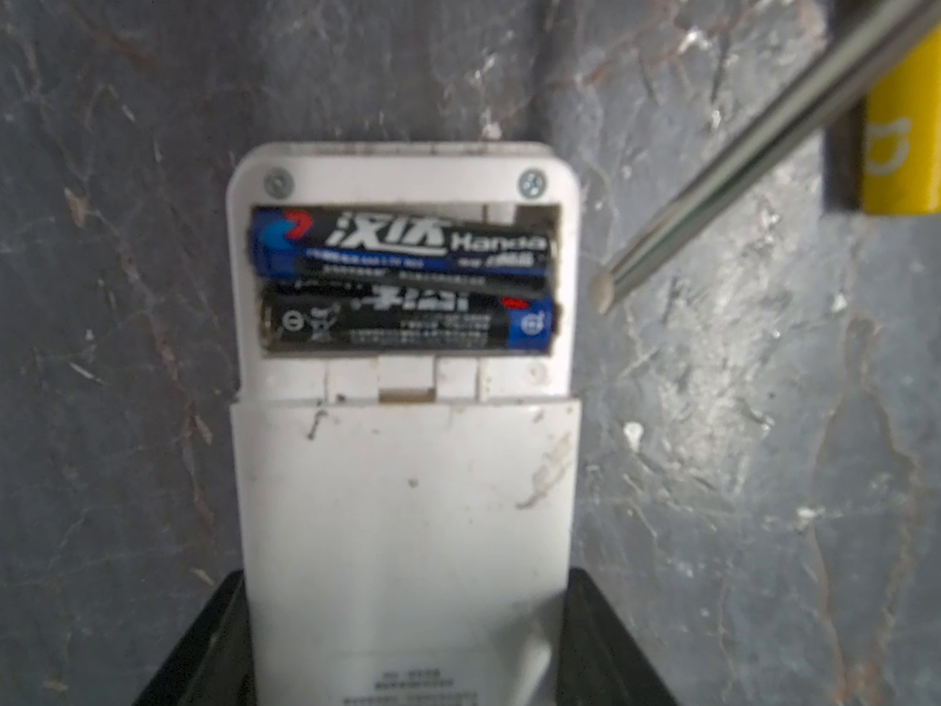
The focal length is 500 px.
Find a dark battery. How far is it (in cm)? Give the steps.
Pixel: (305, 242)
Edge pixels: (250, 239), (553, 261)
Size in pixels = sqrt((553 - 250)**2 + (261 - 239)**2) = 304 px
Real size ~ 4.5 cm
Depth = focal length * real size / size in pixels = 500 * 4.5 / 304 = 7.4 cm
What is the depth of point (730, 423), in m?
0.090
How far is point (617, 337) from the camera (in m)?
0.089
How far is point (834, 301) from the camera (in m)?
0.084
